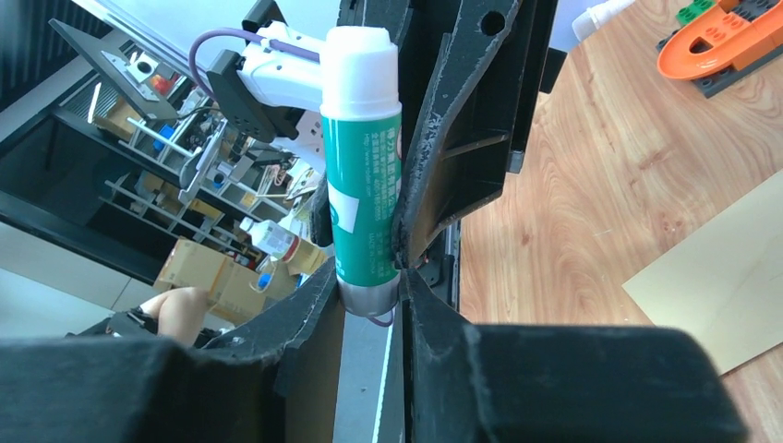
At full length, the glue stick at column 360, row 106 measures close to 7.5 cm.
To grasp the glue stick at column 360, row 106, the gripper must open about 1.8 cm.
